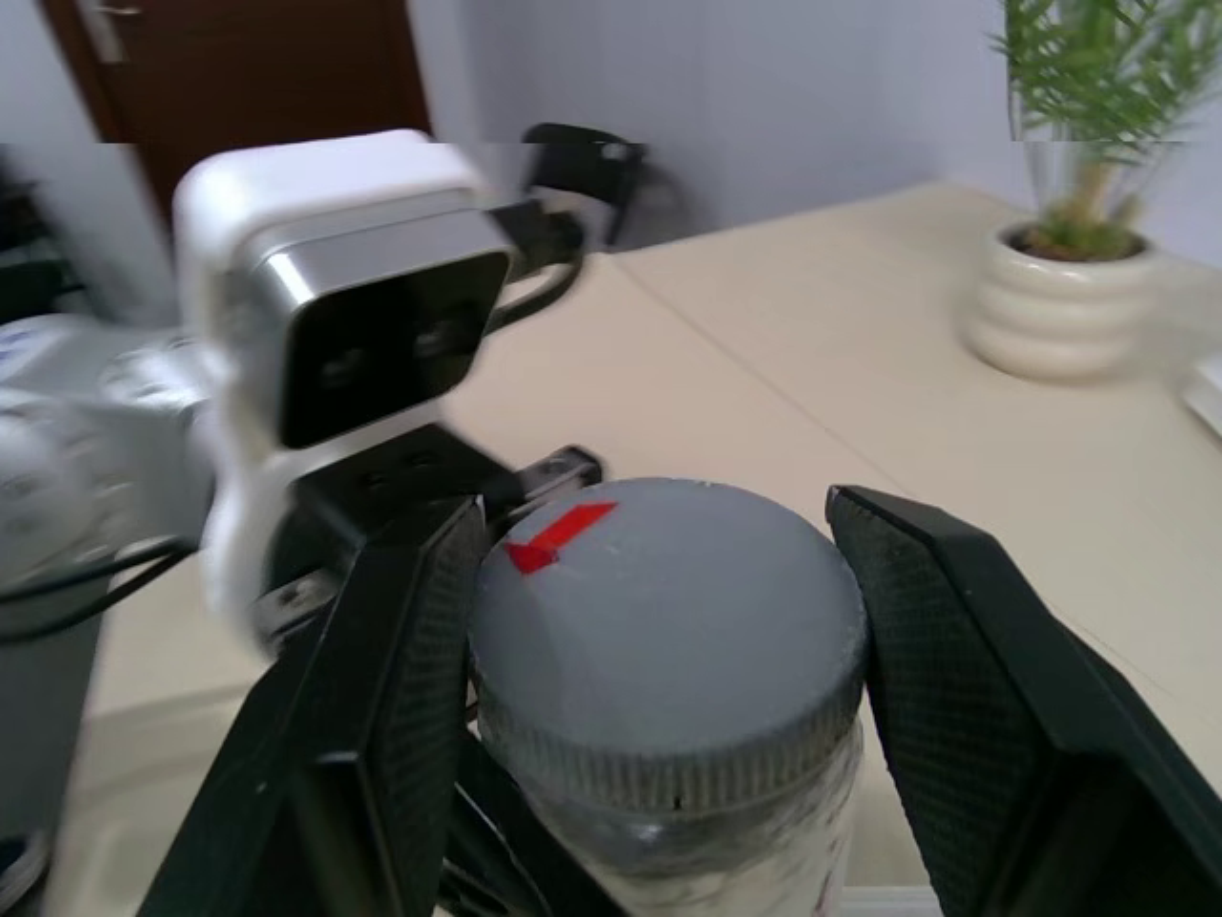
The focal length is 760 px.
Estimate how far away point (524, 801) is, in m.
0.09
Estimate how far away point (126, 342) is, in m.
0.19
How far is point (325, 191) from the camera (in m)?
0.11
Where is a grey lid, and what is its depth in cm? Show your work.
Position in the image: (680, 660)
Endpoints: (472, 644), (865, 644)
Size in pixels = 865 − 472 = 393 px
True size ≈ 4.3 cm
Distance = focal length × true size / size in pixels = 760 × 4.3 / 393 = 8.3 cm
